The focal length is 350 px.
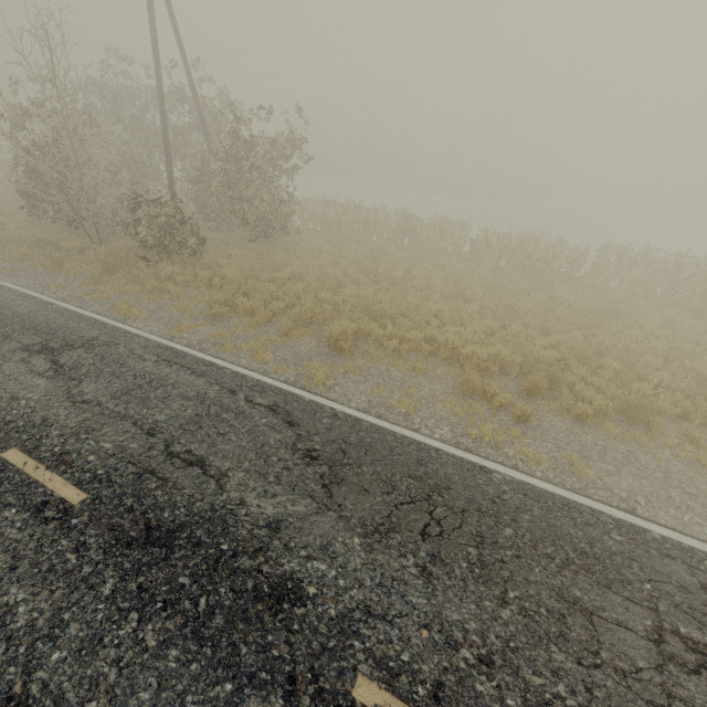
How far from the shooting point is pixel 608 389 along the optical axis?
26.8 feet

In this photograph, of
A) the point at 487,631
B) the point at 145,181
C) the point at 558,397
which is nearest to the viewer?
the point at 487,631

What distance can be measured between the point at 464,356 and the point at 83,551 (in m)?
7.97

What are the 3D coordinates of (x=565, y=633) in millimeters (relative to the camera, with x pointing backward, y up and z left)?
(-3832, -3036, -2293)

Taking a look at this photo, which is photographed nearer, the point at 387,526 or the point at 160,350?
the point at 387,526

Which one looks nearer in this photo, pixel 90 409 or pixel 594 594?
pixel 594 594

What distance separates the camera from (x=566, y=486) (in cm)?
584

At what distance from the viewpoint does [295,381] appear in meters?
7.80

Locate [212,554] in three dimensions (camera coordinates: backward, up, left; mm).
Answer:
(-4262, -2417, 1698)

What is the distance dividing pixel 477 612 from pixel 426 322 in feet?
27.0

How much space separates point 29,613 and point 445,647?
4295mm

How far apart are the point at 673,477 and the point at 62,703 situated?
347 inches

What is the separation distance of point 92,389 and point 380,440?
5539 mm

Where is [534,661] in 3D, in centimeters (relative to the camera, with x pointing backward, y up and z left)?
(-360, -313, -184)

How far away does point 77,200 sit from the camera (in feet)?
49.7

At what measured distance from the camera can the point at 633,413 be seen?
7.36m

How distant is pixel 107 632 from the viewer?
354 cm

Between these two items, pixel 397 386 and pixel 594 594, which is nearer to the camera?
pixel 594 594

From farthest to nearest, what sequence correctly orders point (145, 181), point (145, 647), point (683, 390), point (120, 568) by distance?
point (145, 181) → point (683, 390) → point (120, 568) → point (145, 647)

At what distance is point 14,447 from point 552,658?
7616mm

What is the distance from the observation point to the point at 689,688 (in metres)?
3.51

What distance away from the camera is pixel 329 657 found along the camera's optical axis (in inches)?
137

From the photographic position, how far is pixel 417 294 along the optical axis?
12.5 m
